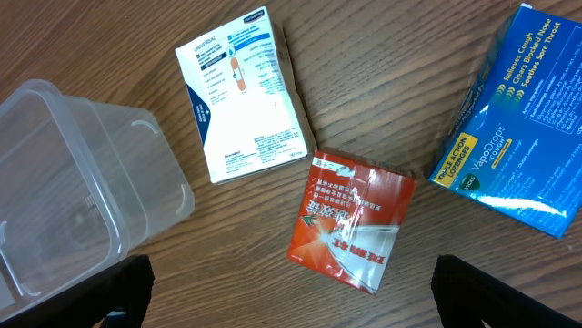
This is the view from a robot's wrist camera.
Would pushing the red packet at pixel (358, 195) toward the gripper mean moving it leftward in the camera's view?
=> Yes.
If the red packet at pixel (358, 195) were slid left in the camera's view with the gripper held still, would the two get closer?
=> Yes.
